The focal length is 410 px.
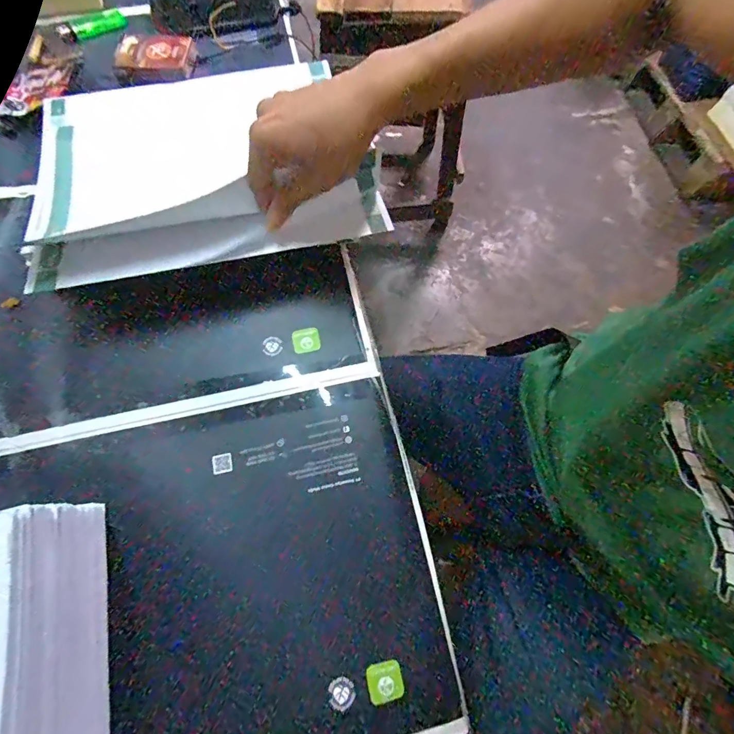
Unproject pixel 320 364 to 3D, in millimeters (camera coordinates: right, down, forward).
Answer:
(-44, -3, 387)

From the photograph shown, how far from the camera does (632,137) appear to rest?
1.508m

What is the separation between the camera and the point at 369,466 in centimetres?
35.6

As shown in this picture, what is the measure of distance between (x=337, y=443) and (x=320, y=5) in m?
0.882

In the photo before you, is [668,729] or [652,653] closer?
[668,729]

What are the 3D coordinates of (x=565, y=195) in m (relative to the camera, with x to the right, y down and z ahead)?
(0.691, -0.596, 1.386)

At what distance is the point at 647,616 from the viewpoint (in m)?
0.329

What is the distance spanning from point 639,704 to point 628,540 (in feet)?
0.396

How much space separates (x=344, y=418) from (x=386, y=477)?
0.209 ft

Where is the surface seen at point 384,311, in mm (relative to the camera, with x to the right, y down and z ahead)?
(55, -170, 1243)

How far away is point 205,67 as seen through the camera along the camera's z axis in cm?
51.7

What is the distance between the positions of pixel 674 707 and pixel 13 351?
620mm

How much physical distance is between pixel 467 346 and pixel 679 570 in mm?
918

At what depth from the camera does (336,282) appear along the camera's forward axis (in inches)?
16.03

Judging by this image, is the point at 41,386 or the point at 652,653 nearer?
the point at 652,653

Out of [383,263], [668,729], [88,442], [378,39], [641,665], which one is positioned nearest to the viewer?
[668,729]

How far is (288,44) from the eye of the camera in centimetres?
52.9

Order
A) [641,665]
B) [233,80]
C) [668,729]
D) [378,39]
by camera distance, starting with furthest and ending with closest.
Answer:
[378,39] → [233,80] → [641,665] → [668,729]

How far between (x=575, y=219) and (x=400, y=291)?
0.674 m

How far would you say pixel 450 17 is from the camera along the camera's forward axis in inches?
29.86

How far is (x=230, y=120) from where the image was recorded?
18.46 inches

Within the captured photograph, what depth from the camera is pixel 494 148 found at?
1.412 m

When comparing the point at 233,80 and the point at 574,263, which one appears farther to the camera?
the point at 574,263
